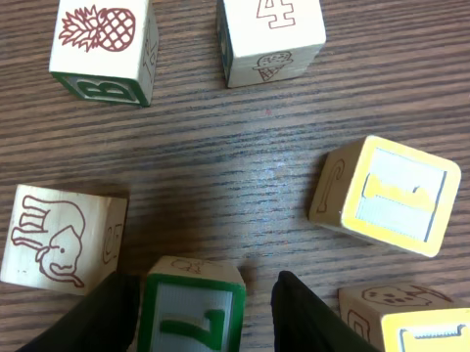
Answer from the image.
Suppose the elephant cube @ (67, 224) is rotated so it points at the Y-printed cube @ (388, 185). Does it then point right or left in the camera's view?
right
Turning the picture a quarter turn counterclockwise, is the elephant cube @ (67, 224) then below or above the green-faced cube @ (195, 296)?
below
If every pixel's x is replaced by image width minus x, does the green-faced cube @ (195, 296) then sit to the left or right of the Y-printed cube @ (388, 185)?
right
